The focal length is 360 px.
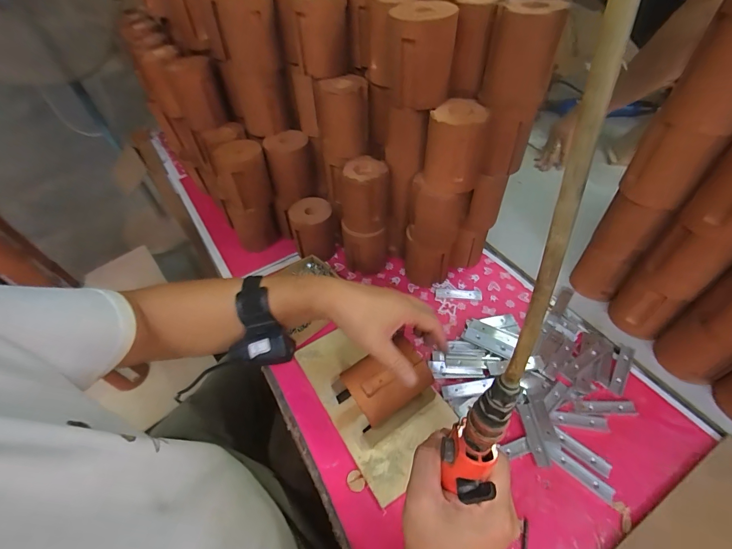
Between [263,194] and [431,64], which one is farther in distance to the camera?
[263,194]

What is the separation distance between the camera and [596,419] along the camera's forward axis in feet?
1.55

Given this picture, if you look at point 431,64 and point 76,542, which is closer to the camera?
point 76,542

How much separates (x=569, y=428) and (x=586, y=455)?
0.114 feet

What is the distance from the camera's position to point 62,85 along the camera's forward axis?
1204 mm

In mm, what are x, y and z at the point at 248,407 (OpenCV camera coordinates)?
(-219, 247, 662)

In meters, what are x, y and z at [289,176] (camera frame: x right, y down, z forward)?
(-0.137, -0.174, 0.632)

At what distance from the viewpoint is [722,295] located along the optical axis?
41.4cm

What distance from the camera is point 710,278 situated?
416 mm

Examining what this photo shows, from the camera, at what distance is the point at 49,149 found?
212.5cm

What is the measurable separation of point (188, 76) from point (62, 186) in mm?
2168

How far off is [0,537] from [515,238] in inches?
29.13

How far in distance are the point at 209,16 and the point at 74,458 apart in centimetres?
61.7

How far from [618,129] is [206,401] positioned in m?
1.11

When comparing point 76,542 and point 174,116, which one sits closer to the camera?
point 76,542

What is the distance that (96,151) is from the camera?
7.151 ft

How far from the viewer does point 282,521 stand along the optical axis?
446mm

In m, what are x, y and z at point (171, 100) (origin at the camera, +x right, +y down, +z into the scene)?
(-0.347, -0.311, 0.634)

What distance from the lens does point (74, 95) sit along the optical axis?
124.0 centimetres

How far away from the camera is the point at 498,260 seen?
0.67 m

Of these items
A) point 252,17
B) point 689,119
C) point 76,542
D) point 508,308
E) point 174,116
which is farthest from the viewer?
point 174,116

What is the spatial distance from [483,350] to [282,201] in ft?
1.42

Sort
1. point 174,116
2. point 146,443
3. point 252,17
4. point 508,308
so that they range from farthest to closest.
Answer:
point 174,116, point 508,308, point 252,17, point 146,443
